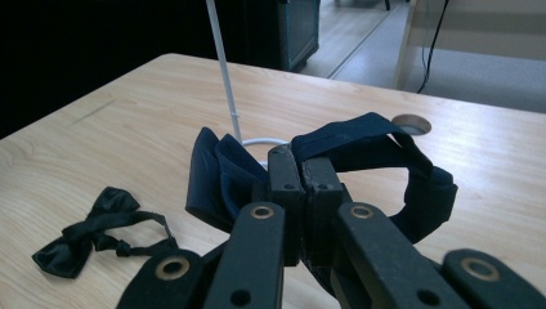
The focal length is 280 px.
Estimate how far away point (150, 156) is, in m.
0.369
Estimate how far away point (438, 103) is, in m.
0.402
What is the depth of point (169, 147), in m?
0.379
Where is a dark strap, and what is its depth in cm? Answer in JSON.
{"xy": [61, 258], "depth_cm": 25.1}
